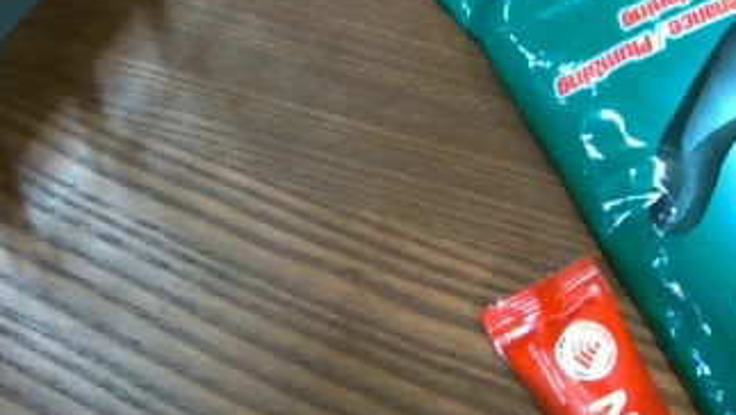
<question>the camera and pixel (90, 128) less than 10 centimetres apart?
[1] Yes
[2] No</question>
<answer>2</answer>
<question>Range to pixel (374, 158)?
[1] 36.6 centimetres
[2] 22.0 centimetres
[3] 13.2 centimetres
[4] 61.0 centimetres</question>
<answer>2</answer>
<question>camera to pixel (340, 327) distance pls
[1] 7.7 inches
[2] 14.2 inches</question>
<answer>1</answer>
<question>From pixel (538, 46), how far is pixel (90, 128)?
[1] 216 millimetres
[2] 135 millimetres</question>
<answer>2</answer>
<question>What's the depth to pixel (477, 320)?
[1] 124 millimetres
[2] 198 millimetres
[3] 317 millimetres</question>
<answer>2</answer>
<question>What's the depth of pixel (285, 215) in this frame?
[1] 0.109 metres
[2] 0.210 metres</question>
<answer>2</answer>
